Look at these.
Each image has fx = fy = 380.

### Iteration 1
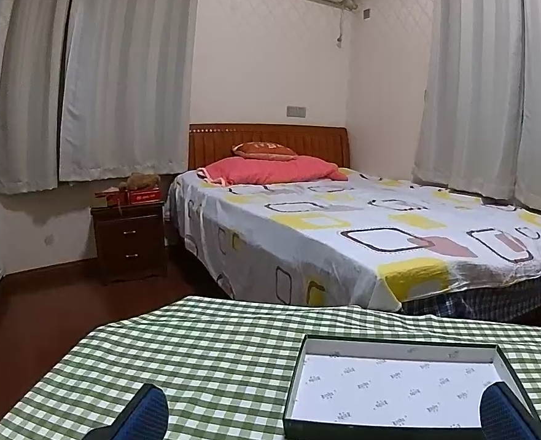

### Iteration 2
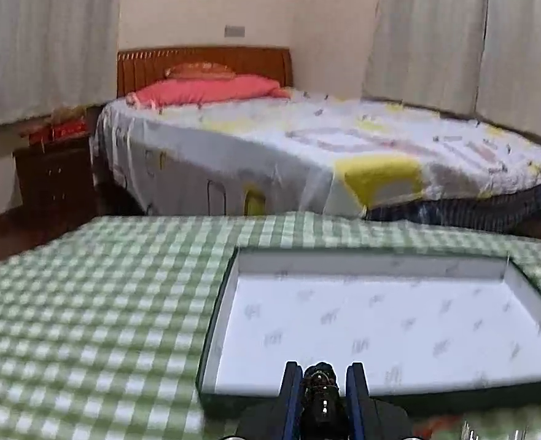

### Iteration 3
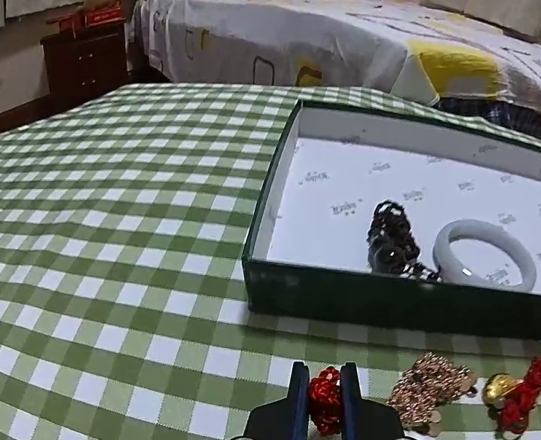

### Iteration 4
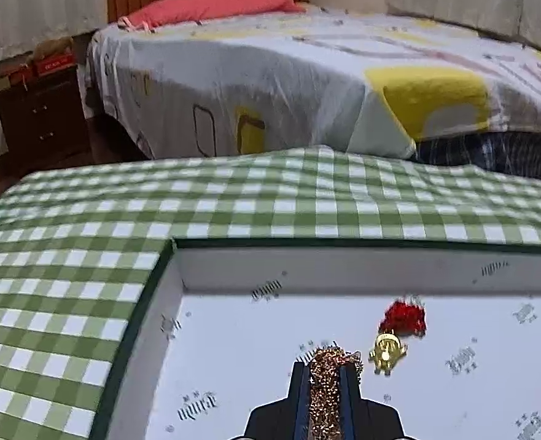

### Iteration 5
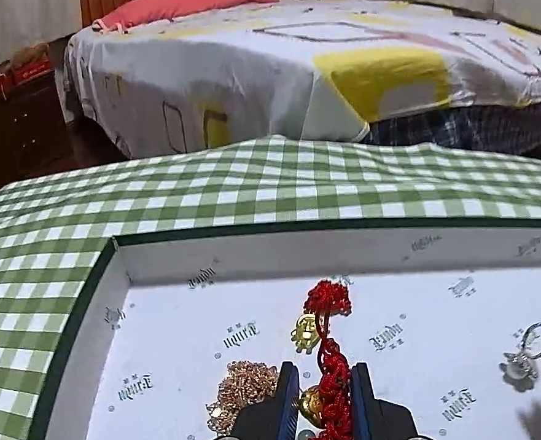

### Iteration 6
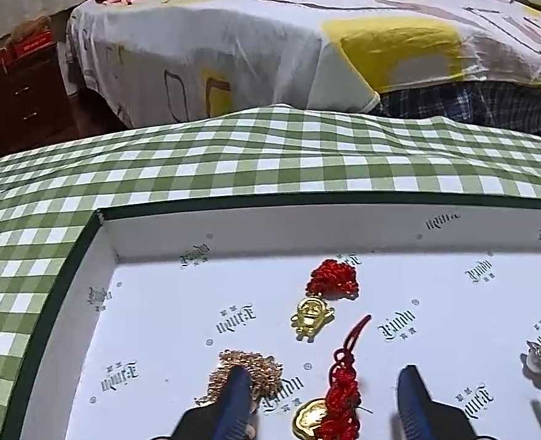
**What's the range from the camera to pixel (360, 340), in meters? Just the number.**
0.15

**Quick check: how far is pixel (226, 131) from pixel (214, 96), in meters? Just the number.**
0.28

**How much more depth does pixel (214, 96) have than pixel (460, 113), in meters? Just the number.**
0.10

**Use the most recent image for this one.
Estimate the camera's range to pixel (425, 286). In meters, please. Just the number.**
0.17

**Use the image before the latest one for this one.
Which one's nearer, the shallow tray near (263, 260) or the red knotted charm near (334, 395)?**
red knotted charm

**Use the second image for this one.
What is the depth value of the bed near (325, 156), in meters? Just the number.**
0.70

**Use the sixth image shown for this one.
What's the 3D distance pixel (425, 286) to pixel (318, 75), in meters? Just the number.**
0.27

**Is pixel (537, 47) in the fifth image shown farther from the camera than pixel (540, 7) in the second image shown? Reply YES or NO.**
NO

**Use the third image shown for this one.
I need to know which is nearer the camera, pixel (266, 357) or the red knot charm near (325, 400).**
red knot charm near (325, 400)

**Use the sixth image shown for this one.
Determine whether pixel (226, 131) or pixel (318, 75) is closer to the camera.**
pixel (226, 131)

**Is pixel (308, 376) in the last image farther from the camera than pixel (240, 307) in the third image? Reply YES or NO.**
NO

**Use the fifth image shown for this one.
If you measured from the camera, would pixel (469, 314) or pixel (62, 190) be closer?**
pixel (469, 314)

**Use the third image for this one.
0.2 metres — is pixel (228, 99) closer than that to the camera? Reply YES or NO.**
NO

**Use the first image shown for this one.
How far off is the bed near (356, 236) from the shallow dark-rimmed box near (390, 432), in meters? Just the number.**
0.74

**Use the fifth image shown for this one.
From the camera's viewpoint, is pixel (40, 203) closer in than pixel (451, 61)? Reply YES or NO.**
YES

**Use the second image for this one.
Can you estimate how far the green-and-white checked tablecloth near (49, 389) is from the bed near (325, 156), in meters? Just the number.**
0.58

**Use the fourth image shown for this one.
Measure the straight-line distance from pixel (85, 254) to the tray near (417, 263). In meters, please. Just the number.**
0.22

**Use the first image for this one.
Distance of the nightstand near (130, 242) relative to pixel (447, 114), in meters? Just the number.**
2.15

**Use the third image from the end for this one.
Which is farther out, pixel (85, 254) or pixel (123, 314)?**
pixel (85, 254)

